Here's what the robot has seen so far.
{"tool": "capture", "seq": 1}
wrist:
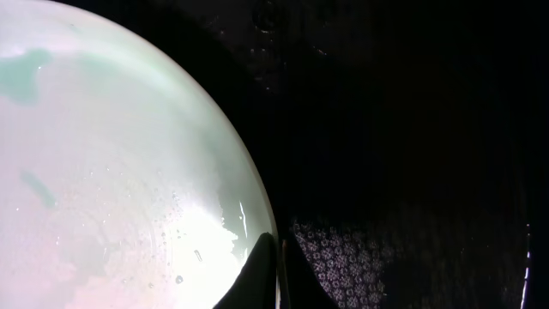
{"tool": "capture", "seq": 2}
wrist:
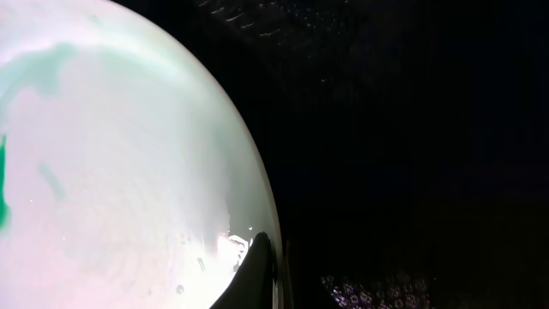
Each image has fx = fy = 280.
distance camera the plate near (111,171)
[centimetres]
11.2cm
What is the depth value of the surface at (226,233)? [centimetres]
10.2cm
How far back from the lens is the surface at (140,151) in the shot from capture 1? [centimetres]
11.2cm
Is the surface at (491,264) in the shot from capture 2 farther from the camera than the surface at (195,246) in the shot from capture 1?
no
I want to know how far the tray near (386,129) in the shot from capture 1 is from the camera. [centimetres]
10.0cm
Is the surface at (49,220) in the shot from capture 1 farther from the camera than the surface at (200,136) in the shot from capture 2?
yes
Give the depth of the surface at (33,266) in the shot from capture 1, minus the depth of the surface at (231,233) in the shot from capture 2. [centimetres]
2.5cm
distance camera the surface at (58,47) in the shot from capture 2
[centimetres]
11.1cm
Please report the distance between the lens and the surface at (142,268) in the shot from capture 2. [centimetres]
11.2cm
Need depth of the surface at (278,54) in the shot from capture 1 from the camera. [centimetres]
10.1cm
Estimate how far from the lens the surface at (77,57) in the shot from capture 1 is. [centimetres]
10.8cm
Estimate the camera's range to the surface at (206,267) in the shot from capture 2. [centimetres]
10.5cm
